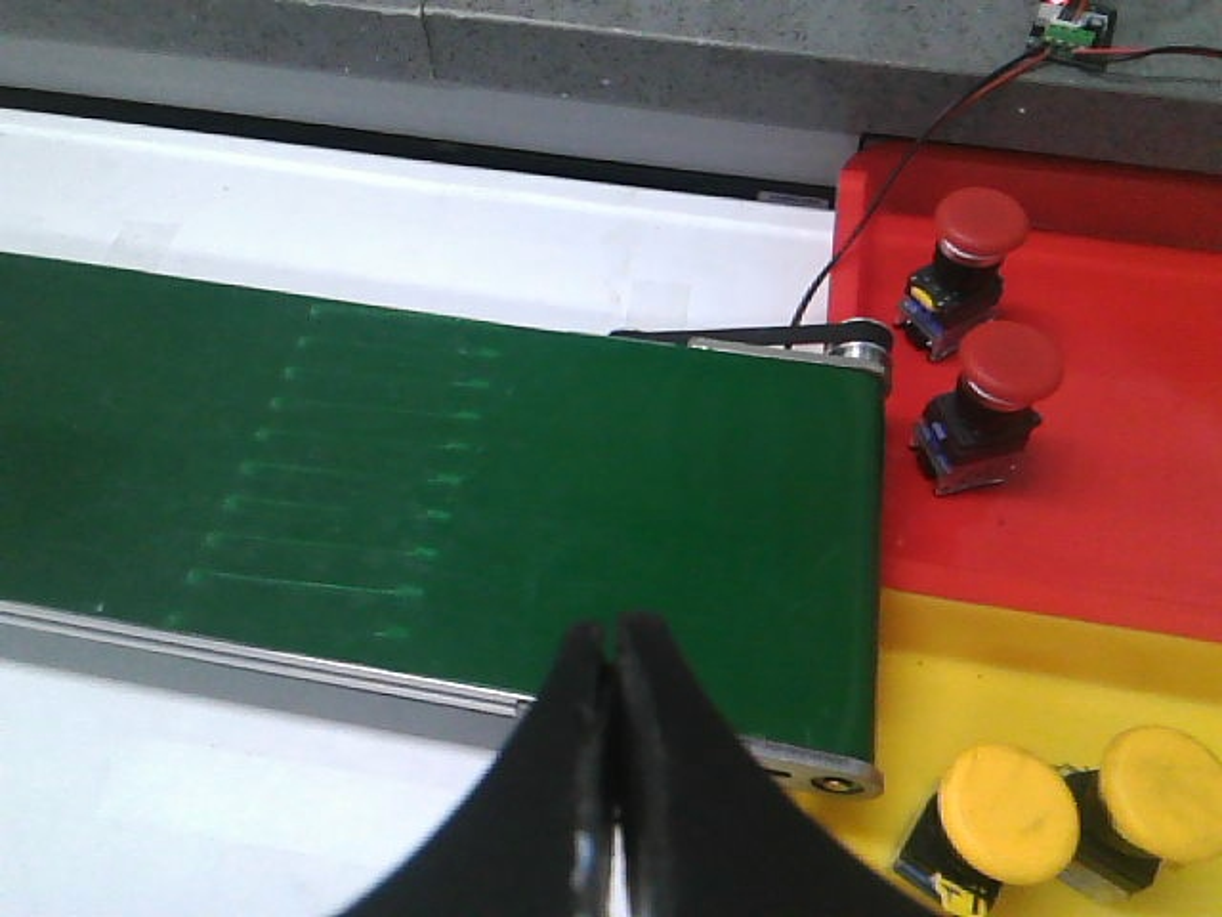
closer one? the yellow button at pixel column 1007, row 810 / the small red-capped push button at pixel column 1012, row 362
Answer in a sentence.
Of the yellow button at pixel column 1007, row 810 and the small red-capped push button at pixel column 1012, row 362, the lower depth value goes to the yellow button.
